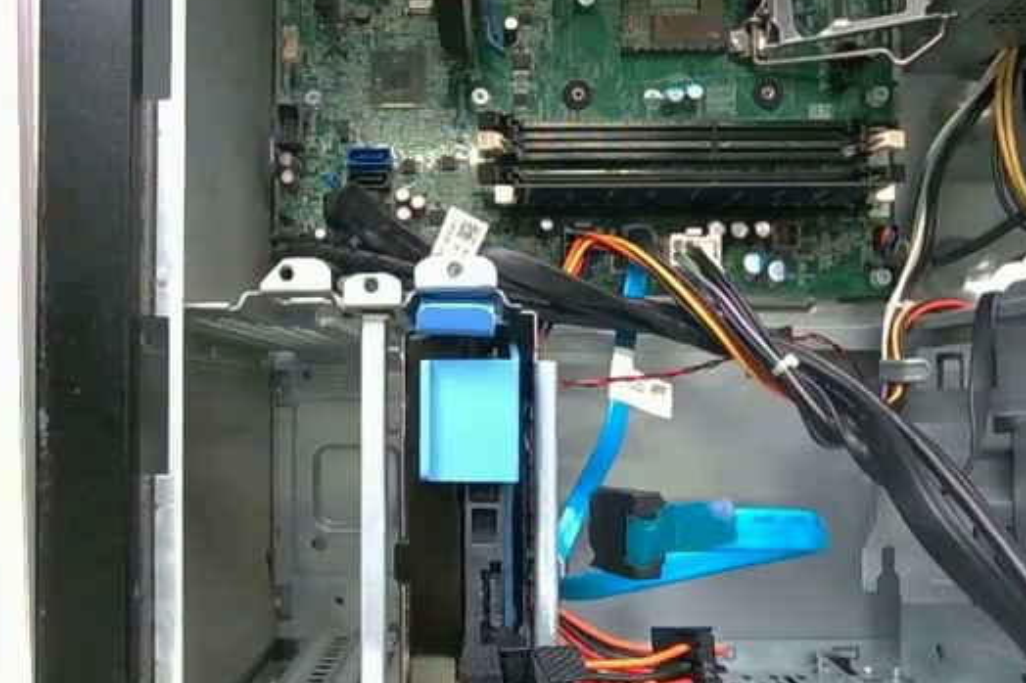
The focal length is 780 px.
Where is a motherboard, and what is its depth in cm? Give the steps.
Position in the image: (539, 71)
Endpoints: (279, 104), (893, 104)
Apparent span = 893 - 279 = 614 px
Physical span ≈ 24.4 cm
Distance = focal length × physical span / apparent span = 780 × 24.4 / 614 = 31.0 cm
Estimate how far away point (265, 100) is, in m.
0.297
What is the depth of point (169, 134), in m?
0.159
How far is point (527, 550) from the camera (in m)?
0.178
